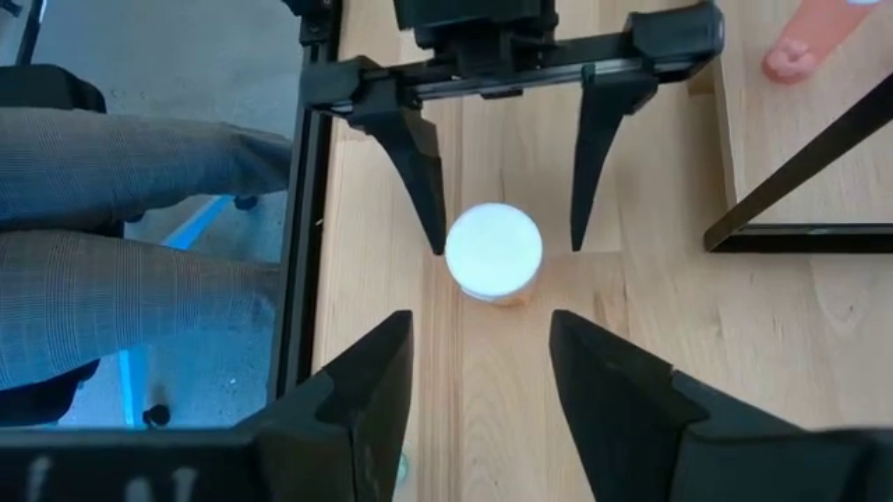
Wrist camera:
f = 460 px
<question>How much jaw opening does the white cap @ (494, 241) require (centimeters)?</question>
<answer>Roughly 4.6 cm.</answer>
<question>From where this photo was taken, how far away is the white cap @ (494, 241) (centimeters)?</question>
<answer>Roughly 21.4 cm.</answer>
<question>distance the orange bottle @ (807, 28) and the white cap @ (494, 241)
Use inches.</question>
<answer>Roughly 6.5 in.</answer>
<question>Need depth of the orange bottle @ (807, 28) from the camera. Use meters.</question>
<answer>Roughly 0.197 m.</answer>
